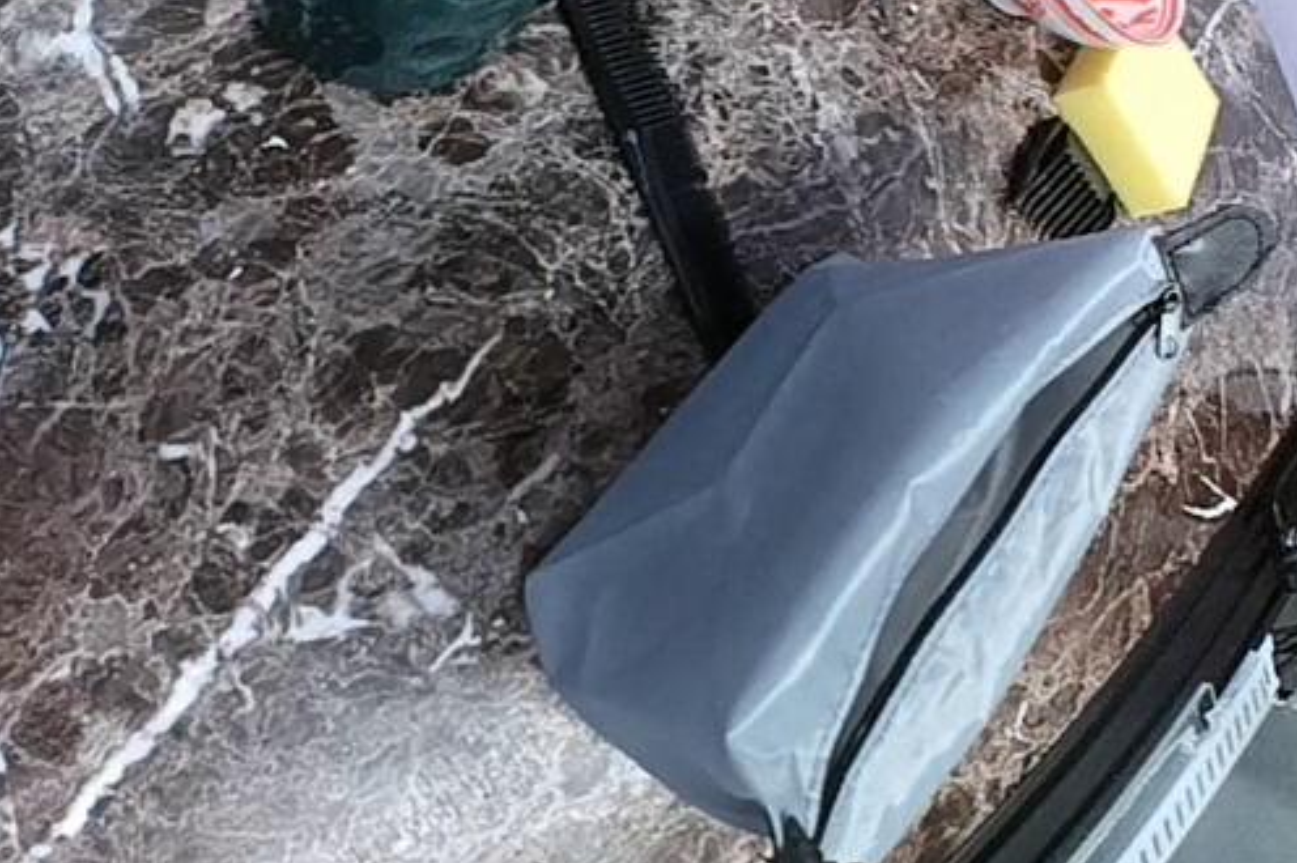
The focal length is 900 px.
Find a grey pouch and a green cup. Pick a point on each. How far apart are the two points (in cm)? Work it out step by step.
Grey pouch: pixel (791, 613), depth ≈ 16.0 cm
Green cup: pixel (372, 3), depth ≈ 16.7 cm
Gap in the image plane ≈ 14.9 cm
Depth gap = 16.7 - 16.0 = 0.7 cm
Total distance = √(gap in the image plane² + depth gap²) = √(14.9² + 0.7²) = 14.9 cm
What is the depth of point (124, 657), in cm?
18.5
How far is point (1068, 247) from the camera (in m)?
0.209
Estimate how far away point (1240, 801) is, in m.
0.403
